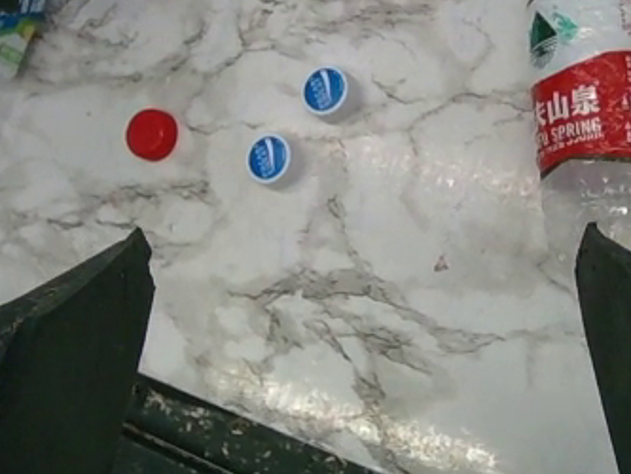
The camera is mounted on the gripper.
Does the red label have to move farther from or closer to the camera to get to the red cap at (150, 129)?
farther
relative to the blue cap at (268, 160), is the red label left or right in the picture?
right
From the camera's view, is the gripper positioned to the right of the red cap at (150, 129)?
Yes
